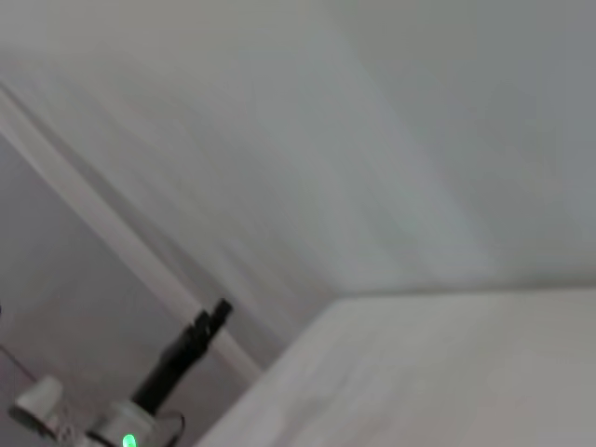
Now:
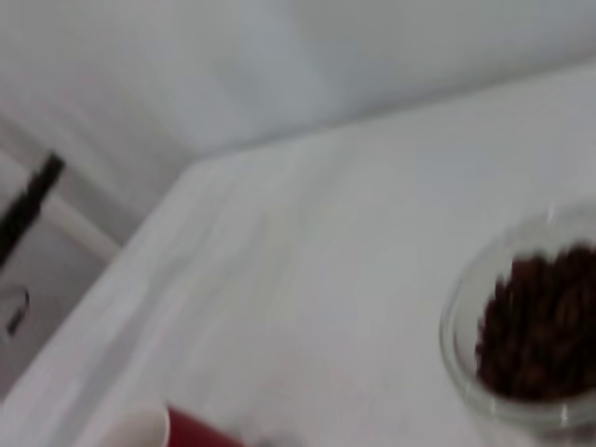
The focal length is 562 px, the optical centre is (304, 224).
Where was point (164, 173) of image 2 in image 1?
[308, 305]
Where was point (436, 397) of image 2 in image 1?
out of view
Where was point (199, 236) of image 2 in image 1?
[345, 381]
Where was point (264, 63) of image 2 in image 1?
[424, 224]
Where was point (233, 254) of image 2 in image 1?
[382, 410]
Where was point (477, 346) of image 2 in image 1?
out of view
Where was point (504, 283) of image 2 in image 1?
out of view
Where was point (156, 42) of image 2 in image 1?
[323, 197]
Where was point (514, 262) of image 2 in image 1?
out of view
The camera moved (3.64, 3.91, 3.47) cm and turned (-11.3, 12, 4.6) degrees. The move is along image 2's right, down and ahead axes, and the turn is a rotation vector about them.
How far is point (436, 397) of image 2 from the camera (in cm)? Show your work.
Match in image 1: out of view, so can't triangulate
Depth ~ 29.0 cm
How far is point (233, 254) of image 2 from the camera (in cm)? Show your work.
Match in image 1: (382, 410)
Lens distortion: small
With the camera's turn undone = (382, 410) rotated by (11.3, -12, -4.6) degrees = (272, 290)
Disparity in x = 272 - 233 = 39 px
Pixels from centre = 272 - 304 = -32 px
Depth = (focal length * move right - pixels from centre * move ahead) / disparity = (562 * 3.64 - (-32) * 3.47) / 39 = (2045.68 - (-111.04)) / 39 = 2156.72 / 39 = 55.3 cm
